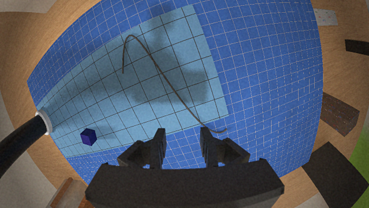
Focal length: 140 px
end-effector offset to the cube: left 220 mm, down 73 mm and forward 92 mm
